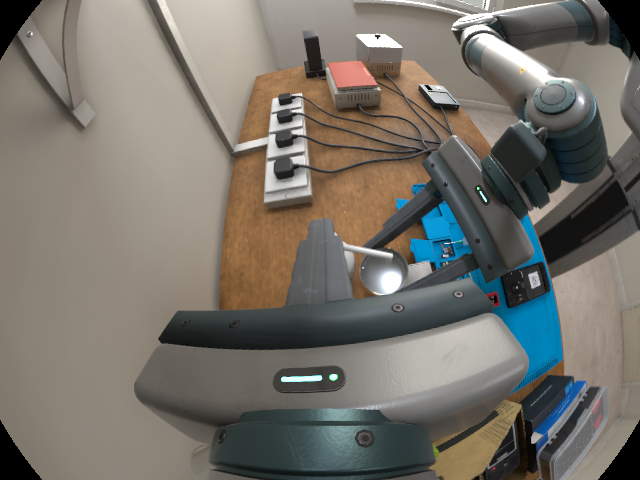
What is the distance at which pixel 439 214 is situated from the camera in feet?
1.254

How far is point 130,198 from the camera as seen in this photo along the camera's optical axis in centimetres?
19.6

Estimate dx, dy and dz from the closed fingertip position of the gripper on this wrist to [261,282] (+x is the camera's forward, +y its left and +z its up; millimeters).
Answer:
(165, 105, -83)

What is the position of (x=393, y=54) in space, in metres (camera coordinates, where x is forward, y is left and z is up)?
(0.533, -0.248, 0.626)

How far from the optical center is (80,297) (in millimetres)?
112

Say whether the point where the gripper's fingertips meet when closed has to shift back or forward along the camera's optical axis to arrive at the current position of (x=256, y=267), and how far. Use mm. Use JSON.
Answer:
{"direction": "forward", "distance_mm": 178}

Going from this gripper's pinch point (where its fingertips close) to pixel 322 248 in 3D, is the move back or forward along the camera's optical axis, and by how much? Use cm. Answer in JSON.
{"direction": "back", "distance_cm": 6.2}

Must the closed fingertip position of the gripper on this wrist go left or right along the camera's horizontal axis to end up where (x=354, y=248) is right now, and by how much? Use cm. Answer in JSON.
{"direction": "right", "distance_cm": 3.3}

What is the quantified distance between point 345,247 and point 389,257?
47 mm

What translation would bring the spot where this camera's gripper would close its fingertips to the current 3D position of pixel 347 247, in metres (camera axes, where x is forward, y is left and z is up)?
(0.019, -0.026, -0.016)

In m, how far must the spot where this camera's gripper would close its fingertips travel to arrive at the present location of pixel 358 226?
0.199

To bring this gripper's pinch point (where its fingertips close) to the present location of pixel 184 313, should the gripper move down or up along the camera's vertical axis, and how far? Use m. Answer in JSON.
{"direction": "down", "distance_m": 0.041}

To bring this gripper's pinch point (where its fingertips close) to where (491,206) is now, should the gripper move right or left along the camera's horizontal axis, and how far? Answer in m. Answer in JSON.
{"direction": "right", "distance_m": 0.134}

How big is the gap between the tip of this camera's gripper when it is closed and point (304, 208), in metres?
0.224

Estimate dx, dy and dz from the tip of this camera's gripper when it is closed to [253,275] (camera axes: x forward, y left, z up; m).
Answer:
(0.172, 0.121, -0.072)

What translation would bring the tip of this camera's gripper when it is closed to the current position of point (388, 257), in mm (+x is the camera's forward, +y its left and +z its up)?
(11, -68, -27)

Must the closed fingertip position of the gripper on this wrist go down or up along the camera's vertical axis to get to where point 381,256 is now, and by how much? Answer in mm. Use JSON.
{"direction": "down", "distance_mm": 26}

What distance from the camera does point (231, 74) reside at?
507mm
